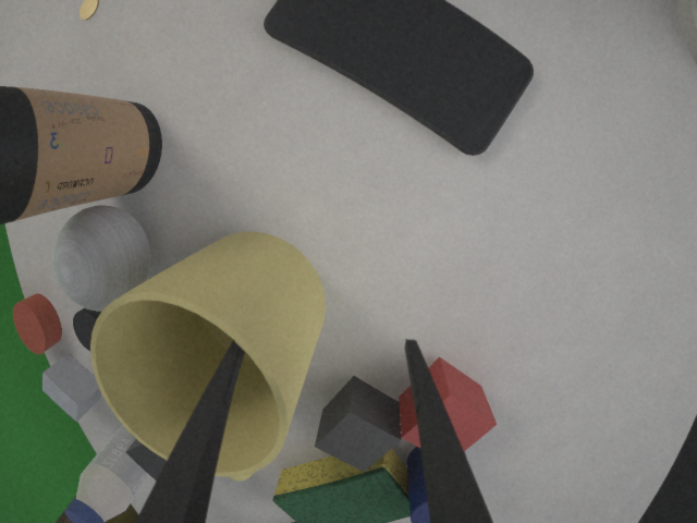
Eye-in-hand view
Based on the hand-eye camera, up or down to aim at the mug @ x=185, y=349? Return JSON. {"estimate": "down"}
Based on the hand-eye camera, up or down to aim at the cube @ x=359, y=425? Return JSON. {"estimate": "down"}
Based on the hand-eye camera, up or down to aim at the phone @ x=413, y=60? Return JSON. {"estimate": "up"}
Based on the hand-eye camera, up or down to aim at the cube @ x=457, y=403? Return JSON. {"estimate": "down"}
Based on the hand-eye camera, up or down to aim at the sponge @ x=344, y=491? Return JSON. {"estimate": "down"}
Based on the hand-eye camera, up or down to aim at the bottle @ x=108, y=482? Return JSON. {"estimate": "down"}
